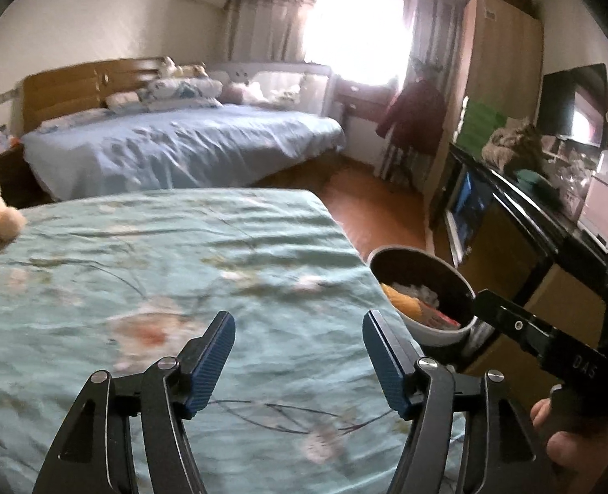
<question>So how far away from us is point (x=376, y=102) in this picture (feet)?</question>
<answer>7.4 ft</answer>
<question>So how far away from us is point (x=352, y=263) in this picture (feet)?</question>
<answer>1.1 ft</answer>
<question>So how far away from us is point (x=349, y=45) in this picture (feet)?</question>
<answer>6.9 ft</answer>
<question>So how far away from us is point (x=115, y=101) in this picture (feet)?</question>
<answer>5.0 ft</answer>
<question>So how far away from us is point (x=336, y=149) in this picture (feet)?</question>
<answer>6.0 ft</answer>
